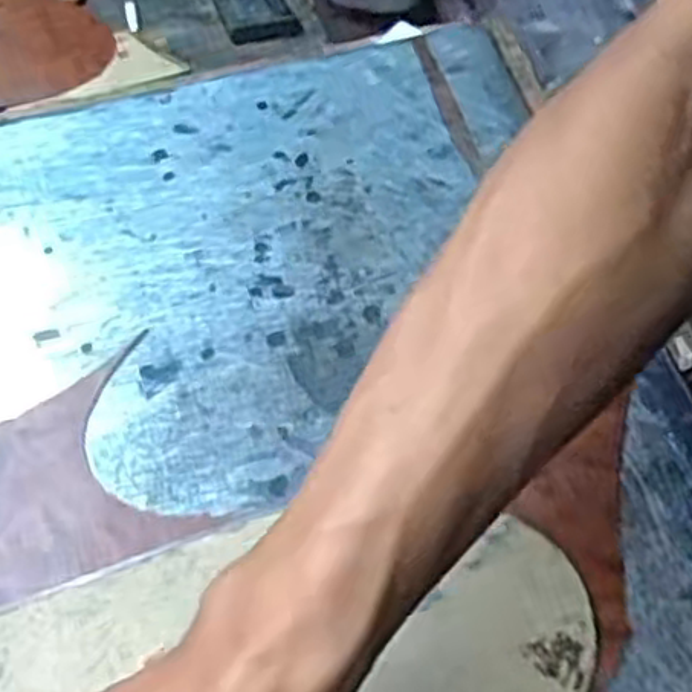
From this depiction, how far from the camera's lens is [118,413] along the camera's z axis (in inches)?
19.29

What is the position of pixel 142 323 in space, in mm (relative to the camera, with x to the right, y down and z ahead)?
(-108, -13, 528)

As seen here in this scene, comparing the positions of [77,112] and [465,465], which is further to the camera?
[77,112]

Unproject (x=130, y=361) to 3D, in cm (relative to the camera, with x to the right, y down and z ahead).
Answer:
(-11.0, 0.7, 51.2)

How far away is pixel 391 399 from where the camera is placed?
31.0cm

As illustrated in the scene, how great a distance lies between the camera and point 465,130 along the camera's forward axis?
602 millimetres

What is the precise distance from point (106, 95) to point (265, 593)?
46.3 centimetres

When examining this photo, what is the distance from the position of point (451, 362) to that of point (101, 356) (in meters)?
0.261

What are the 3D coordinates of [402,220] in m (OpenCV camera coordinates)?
(0.032, -0.072, 0.563)

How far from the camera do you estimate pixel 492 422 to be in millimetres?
301

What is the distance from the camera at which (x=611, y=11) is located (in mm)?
1783

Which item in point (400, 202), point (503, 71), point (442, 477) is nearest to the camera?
point (442, 477)

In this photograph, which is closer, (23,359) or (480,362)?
(480,362)

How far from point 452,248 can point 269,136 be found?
0.315 metres

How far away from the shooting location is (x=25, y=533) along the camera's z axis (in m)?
0.446

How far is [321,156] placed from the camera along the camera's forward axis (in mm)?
600

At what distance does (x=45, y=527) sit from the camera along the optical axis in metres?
0.447

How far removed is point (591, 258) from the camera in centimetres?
30.0

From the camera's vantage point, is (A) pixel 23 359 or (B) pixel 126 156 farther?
(B) pixel 126 156

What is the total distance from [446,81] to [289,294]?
0.197 metres

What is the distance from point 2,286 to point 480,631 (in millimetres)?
315

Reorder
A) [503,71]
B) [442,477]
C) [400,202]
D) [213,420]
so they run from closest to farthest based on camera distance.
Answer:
[442,477], [213,420], [400,202], [503,71]

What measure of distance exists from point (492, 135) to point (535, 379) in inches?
12.86
